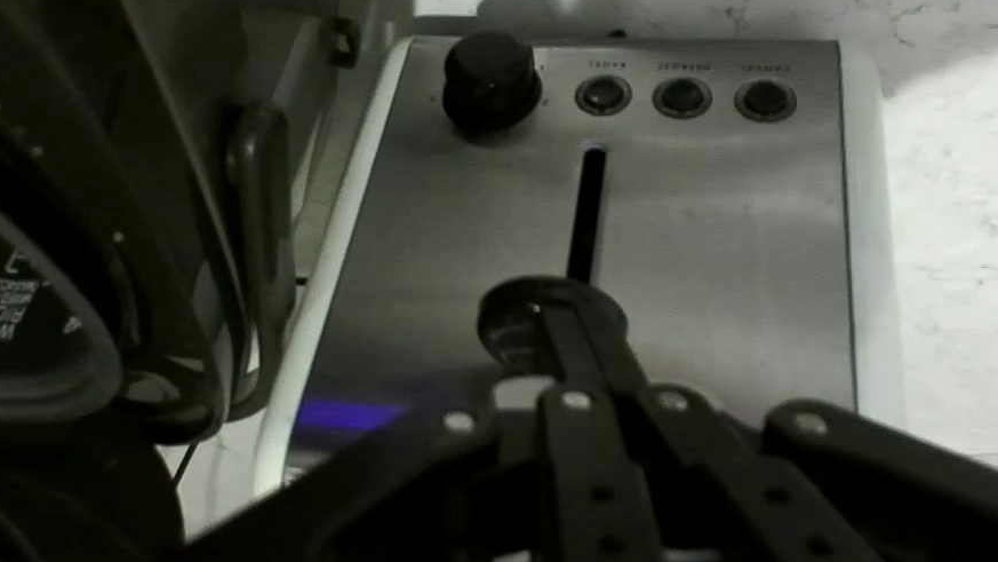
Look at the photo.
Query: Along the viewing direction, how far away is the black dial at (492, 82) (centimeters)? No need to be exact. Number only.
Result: 24
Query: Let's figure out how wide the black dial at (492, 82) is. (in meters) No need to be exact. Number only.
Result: 0.03
